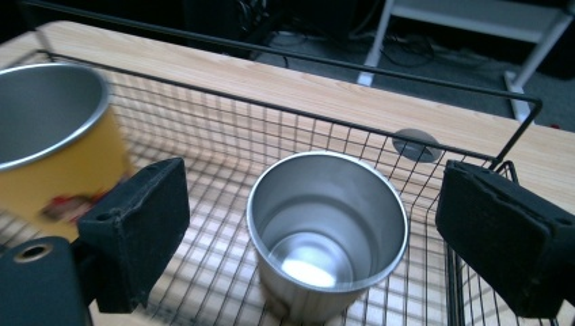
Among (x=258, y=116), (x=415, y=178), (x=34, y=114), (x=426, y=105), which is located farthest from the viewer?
(x=426, y=105)

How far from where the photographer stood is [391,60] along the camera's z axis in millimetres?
1674

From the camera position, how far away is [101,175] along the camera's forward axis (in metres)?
0.157

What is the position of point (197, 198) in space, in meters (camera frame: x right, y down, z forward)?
(-0.075, 0.030, 0.249)

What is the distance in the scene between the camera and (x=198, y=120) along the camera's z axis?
317 millimetres

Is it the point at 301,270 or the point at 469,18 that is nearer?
the point at 301,270

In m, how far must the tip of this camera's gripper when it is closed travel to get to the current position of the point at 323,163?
0.059

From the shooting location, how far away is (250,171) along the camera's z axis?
0.894 ft

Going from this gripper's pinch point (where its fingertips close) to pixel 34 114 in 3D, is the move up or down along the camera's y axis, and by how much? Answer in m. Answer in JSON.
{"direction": "up", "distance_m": 0.039}

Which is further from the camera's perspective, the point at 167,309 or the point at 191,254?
the point at 191,254

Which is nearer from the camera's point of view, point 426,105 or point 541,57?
point 426,105

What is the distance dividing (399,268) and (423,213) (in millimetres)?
58

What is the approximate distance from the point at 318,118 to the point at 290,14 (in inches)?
81.93

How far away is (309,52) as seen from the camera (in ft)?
5.714

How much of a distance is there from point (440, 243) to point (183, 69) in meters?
0.346

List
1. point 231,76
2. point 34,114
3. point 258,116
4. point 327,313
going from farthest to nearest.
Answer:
point 231,76
point 258,116
point 34,114
point 327,313

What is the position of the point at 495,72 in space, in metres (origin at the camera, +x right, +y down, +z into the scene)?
(1.168, -0.509, 1.628)

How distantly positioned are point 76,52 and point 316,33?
1.731 metres

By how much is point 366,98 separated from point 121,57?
0.326 m

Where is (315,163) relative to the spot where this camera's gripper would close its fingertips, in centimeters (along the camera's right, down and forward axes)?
(0.8, -0.8, 5.8)

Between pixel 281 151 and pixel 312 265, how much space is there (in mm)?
123

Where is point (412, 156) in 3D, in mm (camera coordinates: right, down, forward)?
(126, -7, 292)

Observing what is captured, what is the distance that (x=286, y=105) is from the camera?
1.110ft

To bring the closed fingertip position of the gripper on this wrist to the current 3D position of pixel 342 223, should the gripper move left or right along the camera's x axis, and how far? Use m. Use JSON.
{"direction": "right", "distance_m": 0.028}

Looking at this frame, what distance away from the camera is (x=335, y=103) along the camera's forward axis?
343mm

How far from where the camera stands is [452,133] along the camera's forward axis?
0.317 meters

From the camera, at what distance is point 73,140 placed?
13.1cm
